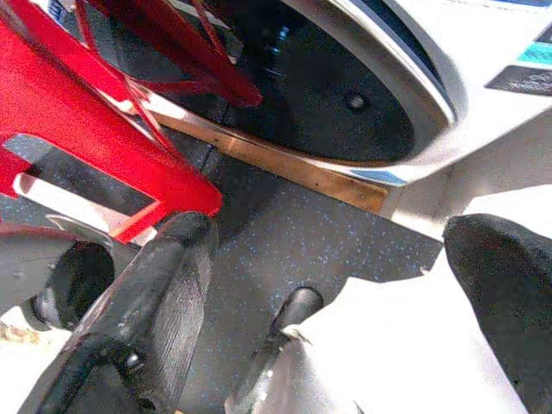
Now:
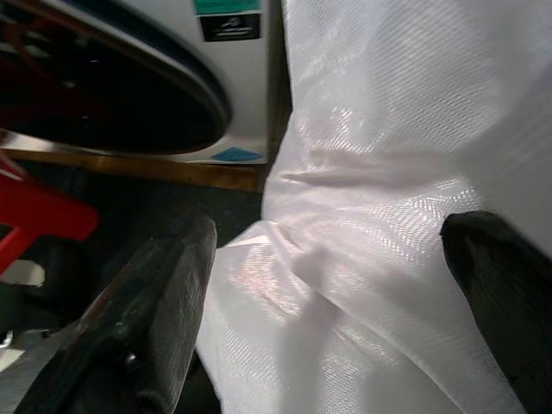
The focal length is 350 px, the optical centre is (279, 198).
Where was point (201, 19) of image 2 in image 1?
[508, 67]
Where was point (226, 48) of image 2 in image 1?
[499, 98]
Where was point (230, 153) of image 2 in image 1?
[375, 173]
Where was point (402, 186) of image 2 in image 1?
out of view
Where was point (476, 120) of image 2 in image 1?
out of view
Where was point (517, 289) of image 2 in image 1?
on the gripper
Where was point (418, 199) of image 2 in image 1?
out of view
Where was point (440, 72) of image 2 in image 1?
out of view
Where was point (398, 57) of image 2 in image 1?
out of view
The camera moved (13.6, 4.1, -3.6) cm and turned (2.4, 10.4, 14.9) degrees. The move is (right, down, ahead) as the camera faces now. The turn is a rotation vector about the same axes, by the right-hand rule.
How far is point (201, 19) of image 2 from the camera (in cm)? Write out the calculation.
Same point in image 1: (508, 67)
Lens distortion: small
With the camera's turn undone = (508, 67) rotated by (-2.4, -10.4, -14.9) degrees = (390, 52)
Shift in x = 390 − 201 = 189 px
Pixels from centre = 390 − 279 = 111 px
Depth = (focal length × move right − pixels from centre × move ahead) ÷ shift = (350 × 13.6 − 111 × (-3.6)) ÷ 189 = (4760 − (-399.6)) ÷ 189 = 5159.6 ÷ 189 = 27.3 cm
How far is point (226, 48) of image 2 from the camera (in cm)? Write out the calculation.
Same point in image 1: (499, 98)
Lens distortion: small
With the camera's turn undone = (499, 98) rotated by (-2.4, -10.4, -14.9) degrees = (390, 81)
Shift in x = 390 − 226 = 164 px
Pixels from centre = 390 − 279 = 111 px
Depth = (focal length × move right − pixels from centre × move ahead) ÷ shift = (350 × 13.6 − 111 × (-3.6)) ÷ 164 = (4760 − (-399.6)) ÷ 164 = 5159.6 ÷ 164 = 31.5 cm
